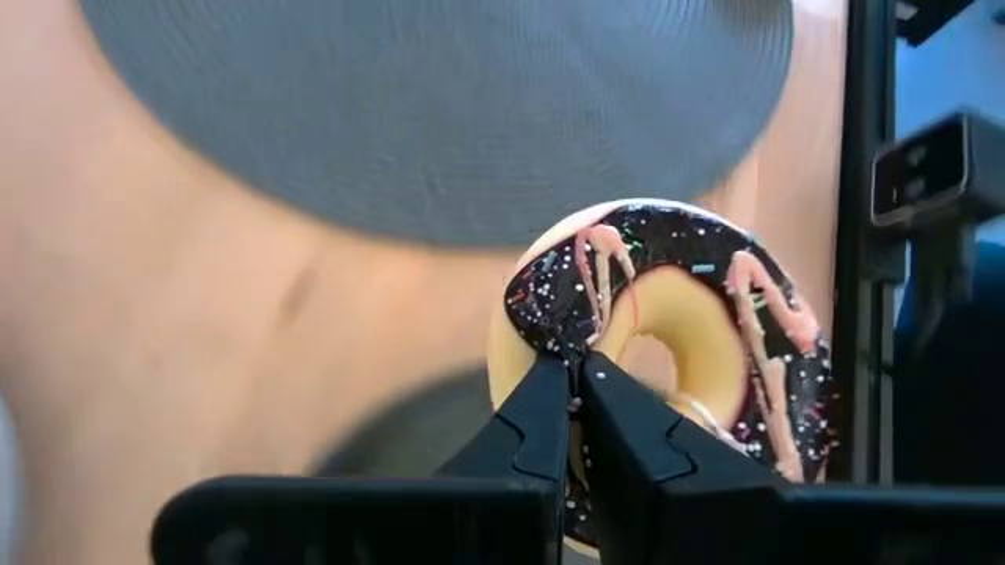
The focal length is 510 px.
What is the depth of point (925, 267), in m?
0.236
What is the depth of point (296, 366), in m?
0.195
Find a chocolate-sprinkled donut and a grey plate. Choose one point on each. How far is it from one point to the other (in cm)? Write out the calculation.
Chocolate-sprinkled donut: pixel (654, 251), depth: about 12.1 cm
Grey plate: pixel (442, 120), depth: about 24.2 cm
Difference across the image: about 9.7 cm
Depth difference = 24.2 - 12.1 = 12.1 cm
Distance = sqrt(difference across the image^2 + depth difference^2) = sqrt(9.7^2 + 12.1^2) = 15.5 cm
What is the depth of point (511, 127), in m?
0.249
